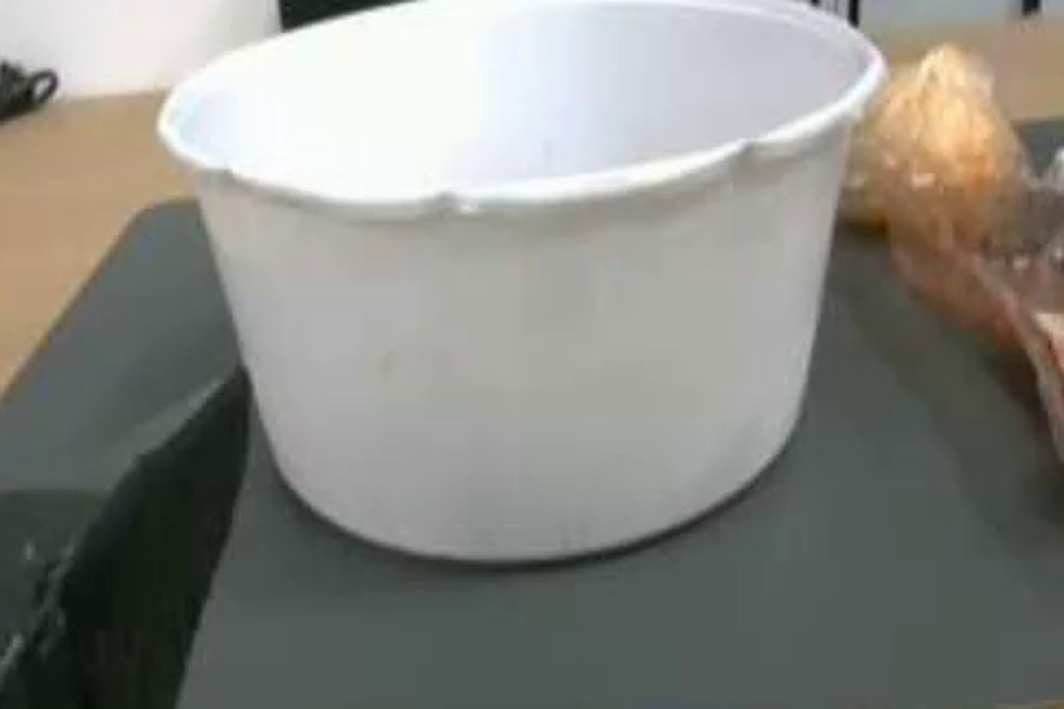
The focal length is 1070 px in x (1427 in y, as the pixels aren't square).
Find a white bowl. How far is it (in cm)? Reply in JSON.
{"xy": [521, 220], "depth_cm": 25.8}
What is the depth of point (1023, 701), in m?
0.255
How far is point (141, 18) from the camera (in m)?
0.815
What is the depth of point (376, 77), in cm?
43.6
